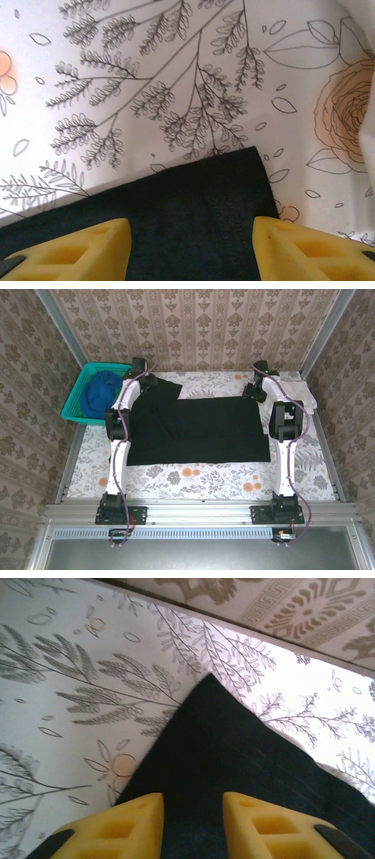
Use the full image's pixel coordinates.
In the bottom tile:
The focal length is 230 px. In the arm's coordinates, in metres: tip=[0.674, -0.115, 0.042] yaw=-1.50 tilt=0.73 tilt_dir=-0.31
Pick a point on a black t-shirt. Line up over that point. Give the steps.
Black t-shirt: pixel (234, 754)
Spot straight below the gripper: (186, 799)
Error right in the picture ≈ 0.025 m
Error up in the picture ≈ 0.020 m
Picture right, in the arm's axes = (cos(yaw), sin(yaw)) = (cos(-1.50), sin(-1.50)) = (0.071, -0.997)
Picture up, in the arm's axes = (-sin(yaw), cos(yaw)) = (0.997, 0.071)
Move = error right × picture right + error up × picture up = 0.025 × (0.071, -0.997) + 0.020 × (0.997, 0.071) = (0.022, -0.024) m
New position = tip + move = (0.674, -0.115) + (0.022, -0.024) = (0.696, -0.139) m
Length of the move = √(0.022² + (-0.024)²) = 0.033 m
Already lined up (within 0.02 m)? 0.033 ≥ 0.02, so no
